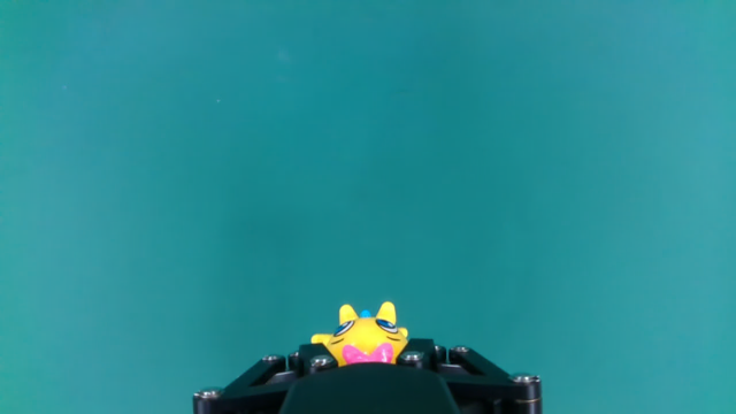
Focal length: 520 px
camera range to the spot at pixel [482, 67]	15.6 inches
viewer distance to the spot at pixel [105, 133]	15.9 inches
estimated depth of the spot at pixel [122, 208]	15.8 inches
sensor-to-spot at pixel [552, 304] distance	15.0 inches
Euclidean distance the spot at pixel [108, 322] to the spot at pixel [552, 304]	13.0 inches
depth reading for the spot at pixel [108, 322]	15.6 inches
camera depth of the spot at pixel [459, 166]	15.4 inches
Euclidean distance the spot at pixel [459, 166] to the spot at pixel [117, 347]	11.5 inches
